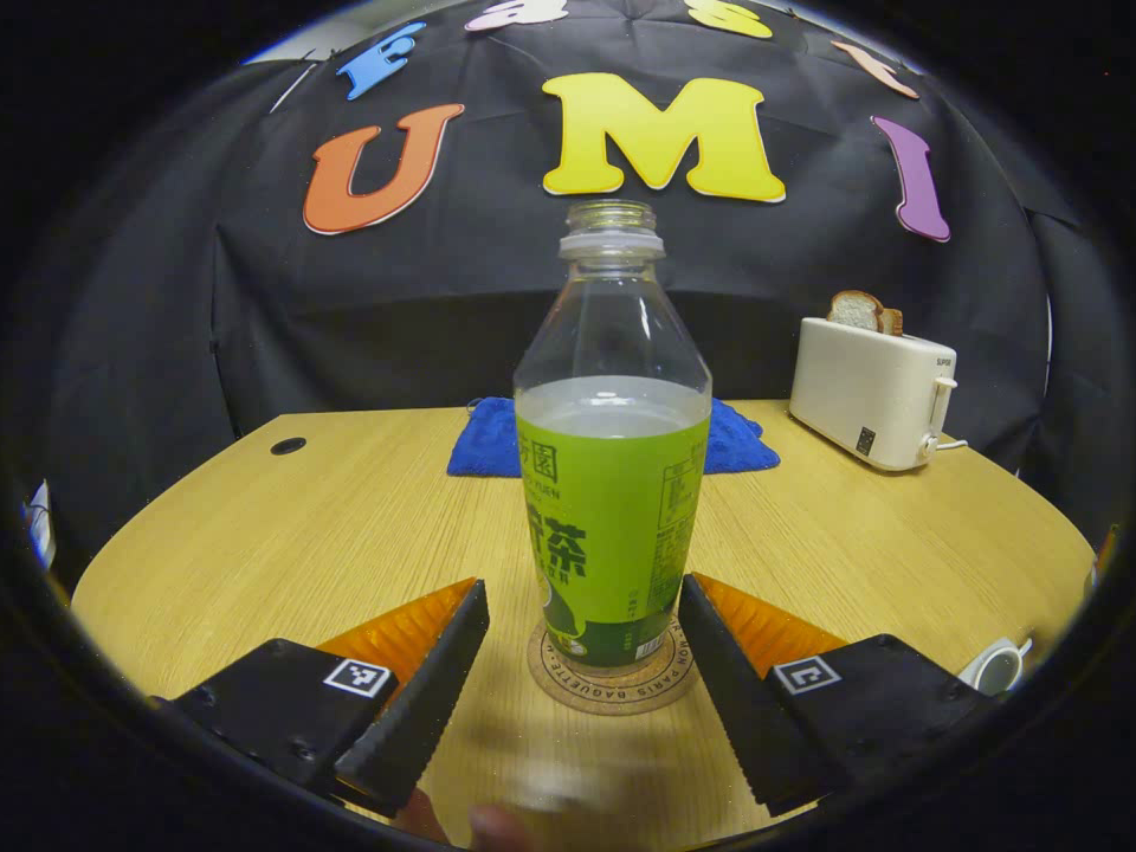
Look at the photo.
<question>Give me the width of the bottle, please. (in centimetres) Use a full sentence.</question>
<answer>Edge to edge, the bottle spans 5.1 centimetres.</answer>
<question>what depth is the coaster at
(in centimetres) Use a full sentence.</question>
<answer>The distance from the camera to the coaster is 12.8 centimetres.</answer>
